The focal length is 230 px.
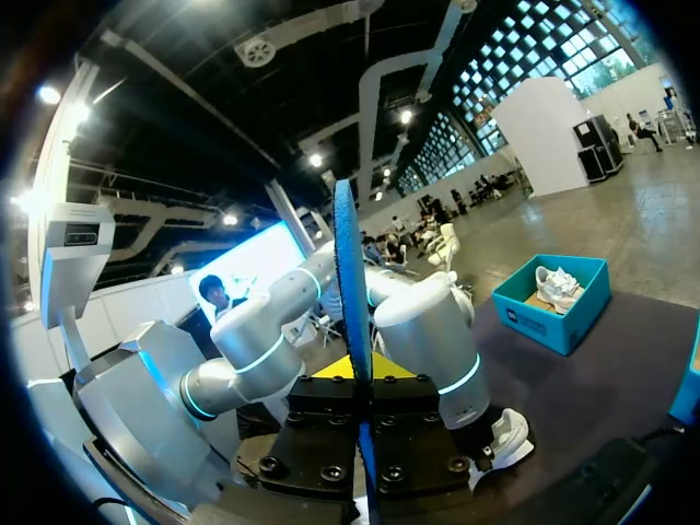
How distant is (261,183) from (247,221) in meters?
1.181

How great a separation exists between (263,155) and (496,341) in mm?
5781

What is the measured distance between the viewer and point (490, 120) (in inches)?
193.64

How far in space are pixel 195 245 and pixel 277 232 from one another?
4805mm

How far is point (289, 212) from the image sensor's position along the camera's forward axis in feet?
19.107

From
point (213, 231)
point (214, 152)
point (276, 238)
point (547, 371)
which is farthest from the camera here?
point (213, 231)

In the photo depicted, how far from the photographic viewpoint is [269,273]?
1.820 m

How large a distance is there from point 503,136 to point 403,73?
10.382 ft

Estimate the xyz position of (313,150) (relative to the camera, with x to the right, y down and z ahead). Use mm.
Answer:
(-1390, -3165, 5462)

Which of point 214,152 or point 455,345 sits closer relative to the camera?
point 455,345

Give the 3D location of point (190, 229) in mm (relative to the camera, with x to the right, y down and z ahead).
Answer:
(-4572, -1045, 4702)

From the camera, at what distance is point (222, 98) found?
8.940ft

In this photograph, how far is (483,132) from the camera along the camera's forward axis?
17.967ft

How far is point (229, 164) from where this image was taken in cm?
422.9

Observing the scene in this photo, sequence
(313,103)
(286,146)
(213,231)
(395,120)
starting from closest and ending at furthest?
(313,103) < (286,146) < (213,231) < (395,120)

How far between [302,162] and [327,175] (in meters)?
1.083

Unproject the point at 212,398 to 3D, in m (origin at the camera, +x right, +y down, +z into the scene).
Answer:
(-0.301, 0.256, 0.327)

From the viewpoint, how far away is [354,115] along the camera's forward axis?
497.9 cm

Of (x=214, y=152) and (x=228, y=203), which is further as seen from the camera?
(x=228, y=203)

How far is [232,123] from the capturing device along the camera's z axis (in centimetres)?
337.2

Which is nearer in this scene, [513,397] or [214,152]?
[513,397]

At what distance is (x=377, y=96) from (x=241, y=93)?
132.03 inches

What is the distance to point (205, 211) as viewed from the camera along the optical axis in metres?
4.744
